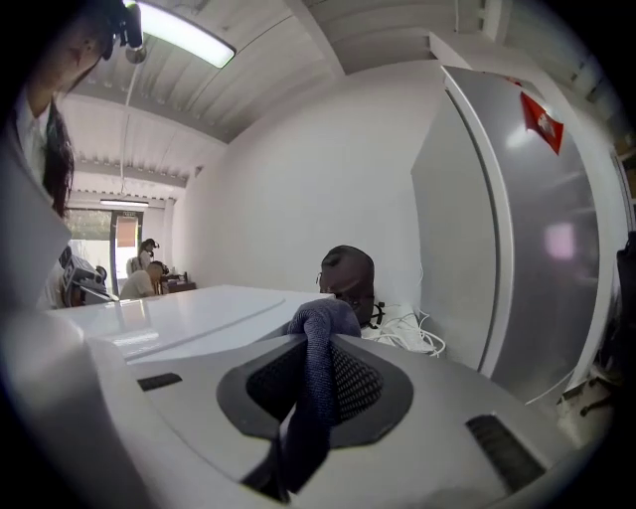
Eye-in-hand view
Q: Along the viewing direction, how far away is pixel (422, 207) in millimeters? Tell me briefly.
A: Somewhere near 581 millimetres.
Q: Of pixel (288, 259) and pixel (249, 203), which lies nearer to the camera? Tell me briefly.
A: That's pixel (288, 259).
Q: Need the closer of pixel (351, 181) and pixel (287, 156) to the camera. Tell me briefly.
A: Pixel (351, 181) is closer.
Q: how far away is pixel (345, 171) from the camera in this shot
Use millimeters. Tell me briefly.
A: The depth is 890 millimetres.
